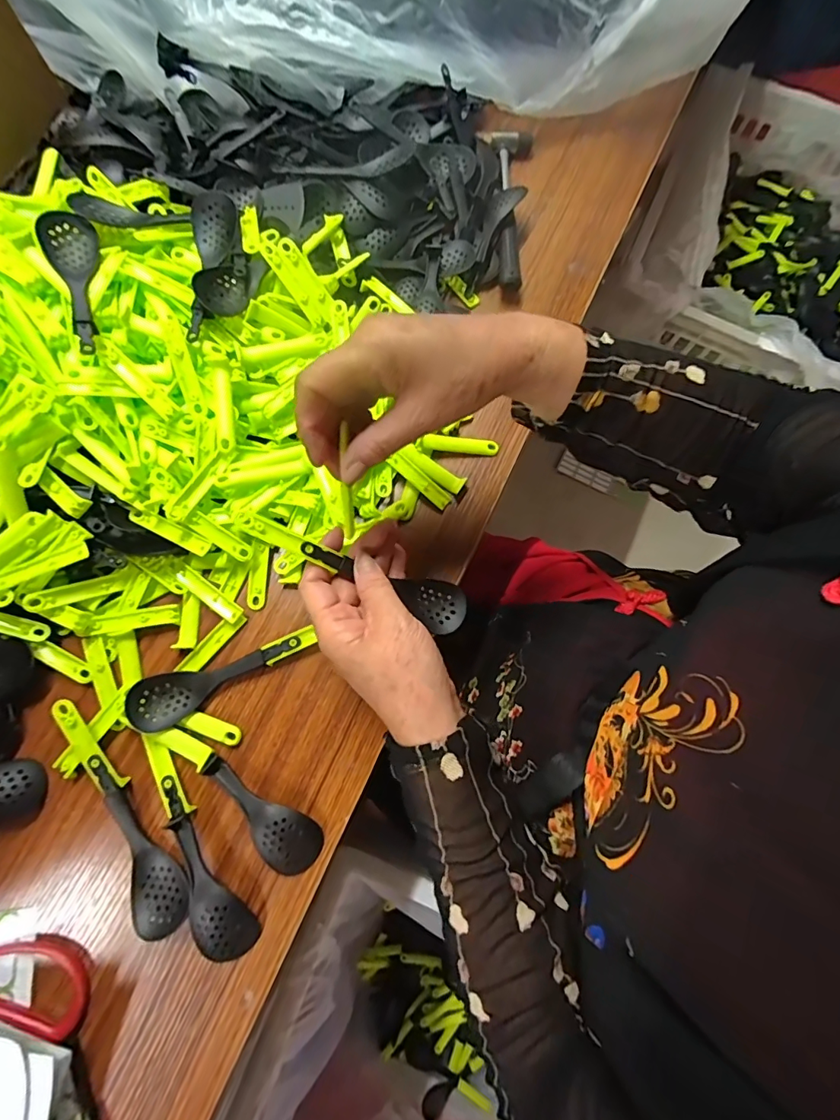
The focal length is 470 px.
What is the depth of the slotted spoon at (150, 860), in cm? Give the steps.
Edge pixels: (68, 700), (161, 940)
True size parallel to the image plane ≈ 18.3 cm
Size in pixels = sqrt((161 - 68)^2 + (940 - 700)^2) = 257 px
Distance = focal length * true size / size in pixels = 470 * 18.3 / 257 = 33.5 cm
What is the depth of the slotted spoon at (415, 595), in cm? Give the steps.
Edge pixels: (251, 513), (459, 629)
True size parallel to the image plane ≈ 17.0 cm
Size in pixels = sqrt((459 - 251)^2 + (629 - 513)^2) = 238 px
Distance = focal length * true size / size in pixels = 470 * 17.0 / 238 = 33.6 cm
